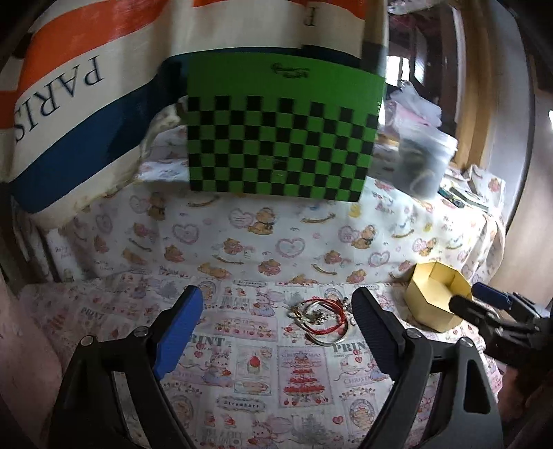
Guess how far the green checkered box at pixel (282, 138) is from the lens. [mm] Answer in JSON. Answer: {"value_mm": 171}
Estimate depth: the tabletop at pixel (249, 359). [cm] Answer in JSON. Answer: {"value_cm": 19.0}
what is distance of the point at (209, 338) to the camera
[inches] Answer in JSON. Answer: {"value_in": 8.0}
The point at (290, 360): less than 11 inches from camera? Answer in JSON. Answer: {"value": true}
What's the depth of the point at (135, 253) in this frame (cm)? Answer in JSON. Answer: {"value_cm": 26.3}
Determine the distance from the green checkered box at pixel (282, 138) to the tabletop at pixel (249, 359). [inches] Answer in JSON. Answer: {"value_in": 8.5}
